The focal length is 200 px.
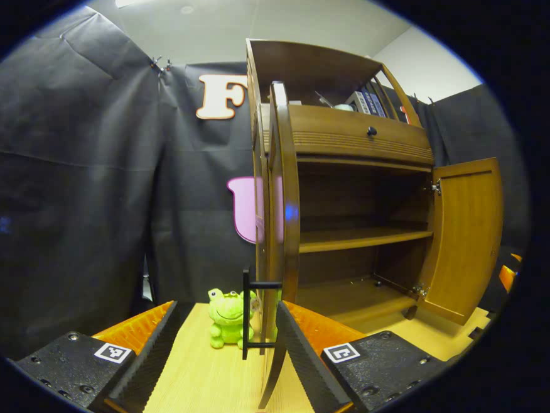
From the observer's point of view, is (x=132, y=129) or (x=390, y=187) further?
(x=390, y=187)

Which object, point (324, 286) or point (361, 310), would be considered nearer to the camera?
point (361, 310)

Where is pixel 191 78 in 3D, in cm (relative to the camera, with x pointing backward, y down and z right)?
(-74.4, -73.6, -35.9)

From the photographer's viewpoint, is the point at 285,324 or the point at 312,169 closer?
the point at 285,324

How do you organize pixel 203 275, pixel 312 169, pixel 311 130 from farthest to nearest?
pixel 203 275 → pixel 312 169 → pixel 311 130

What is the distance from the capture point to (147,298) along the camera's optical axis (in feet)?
1.893

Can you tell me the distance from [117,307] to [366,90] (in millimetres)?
1294

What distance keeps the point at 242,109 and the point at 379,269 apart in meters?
1.047

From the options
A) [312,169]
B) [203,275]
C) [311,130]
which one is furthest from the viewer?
[203,275]

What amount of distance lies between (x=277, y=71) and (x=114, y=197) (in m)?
0.834

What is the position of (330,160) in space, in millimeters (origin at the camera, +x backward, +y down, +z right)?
(-444, -118, 132)

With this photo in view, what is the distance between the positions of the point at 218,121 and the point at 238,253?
0.653 metres

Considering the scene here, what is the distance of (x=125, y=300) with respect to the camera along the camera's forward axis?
15.16 inches

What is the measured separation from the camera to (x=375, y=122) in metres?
0.472

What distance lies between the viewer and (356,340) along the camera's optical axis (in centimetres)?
7.3

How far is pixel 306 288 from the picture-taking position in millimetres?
837

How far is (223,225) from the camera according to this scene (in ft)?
2.590

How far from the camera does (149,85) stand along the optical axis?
1.875 feet

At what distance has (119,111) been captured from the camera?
399 millimetres

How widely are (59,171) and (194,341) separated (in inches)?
26.49

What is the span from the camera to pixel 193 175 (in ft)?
2.479

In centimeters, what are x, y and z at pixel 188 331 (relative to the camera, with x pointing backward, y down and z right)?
(-52.3, 49.7, -27.1)

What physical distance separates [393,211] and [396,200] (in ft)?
0.178
